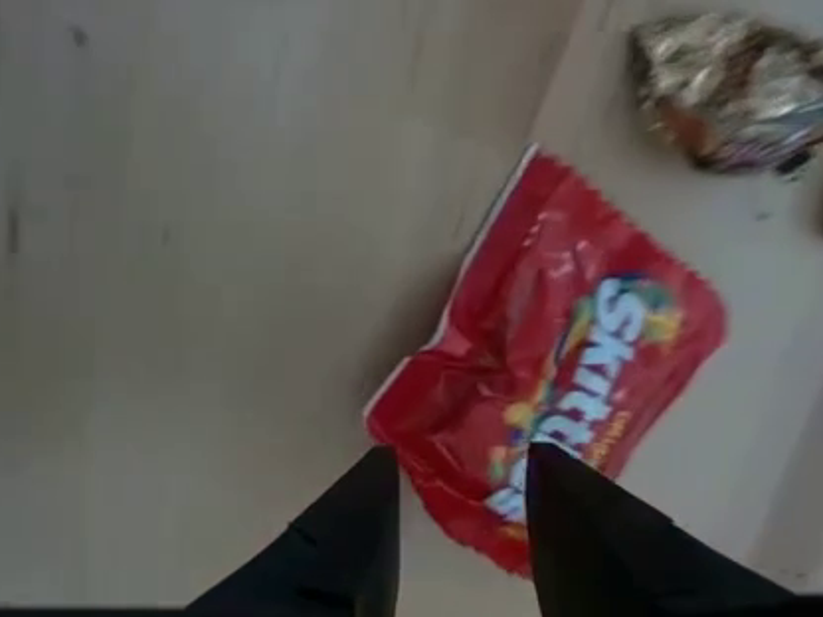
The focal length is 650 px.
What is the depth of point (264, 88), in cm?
11.1
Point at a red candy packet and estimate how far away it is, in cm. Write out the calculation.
Pixel: (584, 323)
Endpoints: (426, 505), (637, 230)
Size in pixels = sqrt((637 - 426)**2 + (505 - 230)**2) = 347 px
Real size ~ 7.2 cm
Distance from the camera = focal length * real size / size in pixels = 650 * 7.2 / 347 = 13.5 cm
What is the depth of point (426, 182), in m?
0.12
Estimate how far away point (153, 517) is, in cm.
12.7
